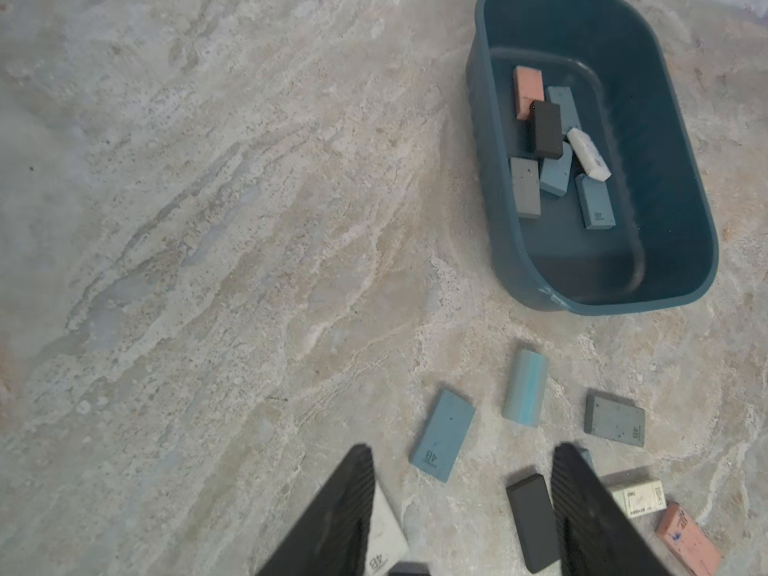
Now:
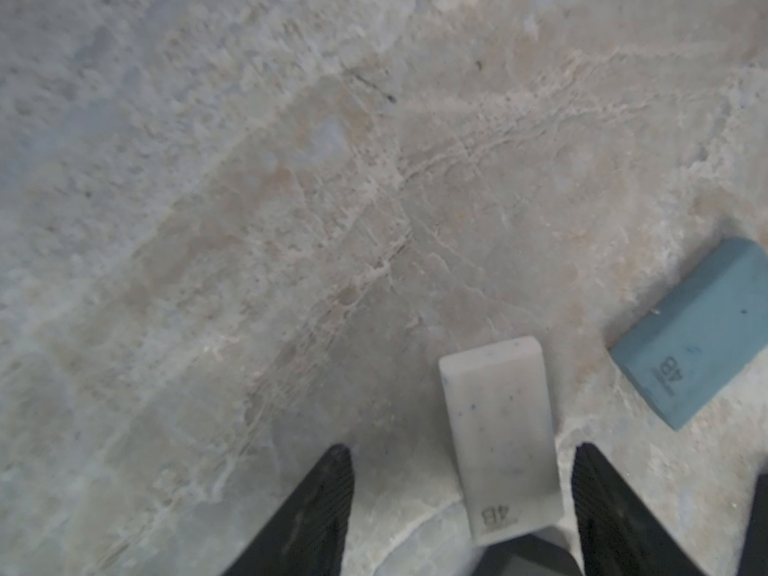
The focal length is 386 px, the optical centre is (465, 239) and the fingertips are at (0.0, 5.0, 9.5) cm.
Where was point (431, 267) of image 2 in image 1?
[319, 459]
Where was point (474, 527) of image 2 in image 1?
[368, 573]
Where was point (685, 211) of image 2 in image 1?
[420, 387]
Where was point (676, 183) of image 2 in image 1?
[411, 378]
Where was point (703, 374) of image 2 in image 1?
[445, 452]
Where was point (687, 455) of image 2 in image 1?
[466, 494]
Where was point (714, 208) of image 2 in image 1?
[431, 380]
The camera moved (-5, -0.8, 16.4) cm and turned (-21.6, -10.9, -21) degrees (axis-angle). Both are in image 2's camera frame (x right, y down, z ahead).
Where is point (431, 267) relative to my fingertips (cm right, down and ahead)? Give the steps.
In image 1: (319, 459)
Lens distortion: small, but non-square pixels can throw off triangulation
Estimated depth ~ 9.3 cm
Right of the camera = (x - centre x) * depth / focal length = (431 - 465) * 9.3 / 386 = -0.8 cm
Down from the camera = (y - centre y) * depth / focal length = (267 - 239) * 9.3 / 386 = 0.7 cm
From the fingertips = (right, down, depth) - fingertips = (-0.8, 0.7, 9.3) - (0.0, 5.0, 9.5) = (-0.8, -4.3, -0.2) cm
Would closing now pinch that exact spot? no
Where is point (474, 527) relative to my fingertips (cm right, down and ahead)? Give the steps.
In image 1: (368, 573)
Lens distortion: small, but non-square pixels can throw off triangulation
Estimated depth ~ 9.5 cm
Right of the camera ~ 0.2 cm
Down from the camera ~ 6.6 cm
From the fingertips = (right, down, depth) - fingertips = (0.2, 6.6, 9.5) - (0.0, 5.0, 9.5) = (0.2, 1.6, 0.0) cm
Would closing now pinch that exact spot? maybe
